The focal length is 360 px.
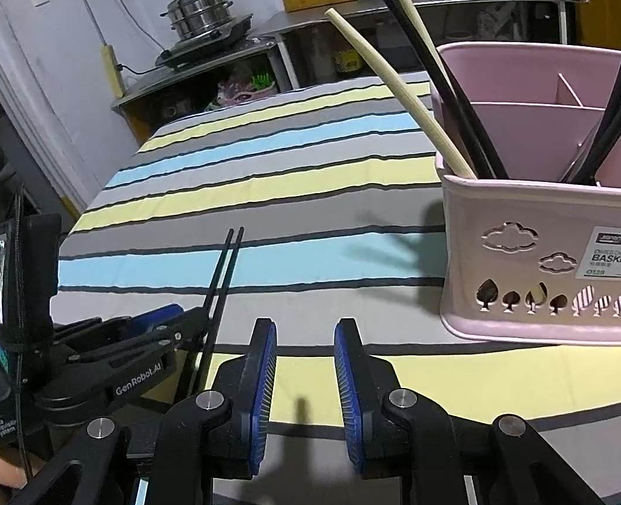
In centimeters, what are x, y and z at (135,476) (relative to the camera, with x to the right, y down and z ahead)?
(-4.0, 5.2, 6.4)

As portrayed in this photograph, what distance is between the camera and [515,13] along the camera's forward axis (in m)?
1.049

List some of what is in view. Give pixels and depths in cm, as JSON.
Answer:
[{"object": "pink basket", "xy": [574, 269], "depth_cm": 13.5}, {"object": "striped cloth", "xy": [364, 199], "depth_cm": 30.8}]

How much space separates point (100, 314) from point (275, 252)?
186 millimetres

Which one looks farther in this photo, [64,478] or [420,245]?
[420,245]

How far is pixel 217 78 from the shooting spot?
130.2 centimetres

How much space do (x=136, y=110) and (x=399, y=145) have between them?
1.382m

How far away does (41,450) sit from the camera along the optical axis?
0.405ft

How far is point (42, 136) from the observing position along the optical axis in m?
1.006

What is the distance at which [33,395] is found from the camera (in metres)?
0.121

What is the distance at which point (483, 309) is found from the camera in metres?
0.181

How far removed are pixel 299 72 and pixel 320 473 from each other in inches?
52.39

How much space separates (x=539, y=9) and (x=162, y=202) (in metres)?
1.586

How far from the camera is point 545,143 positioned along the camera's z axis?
140 mm

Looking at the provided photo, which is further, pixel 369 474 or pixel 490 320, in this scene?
pixel 490 320

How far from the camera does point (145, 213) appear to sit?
41.2 cm

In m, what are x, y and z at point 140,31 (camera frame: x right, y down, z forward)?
(-0.808, -1.047, 1.341)

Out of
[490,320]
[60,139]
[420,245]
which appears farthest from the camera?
[60,139]
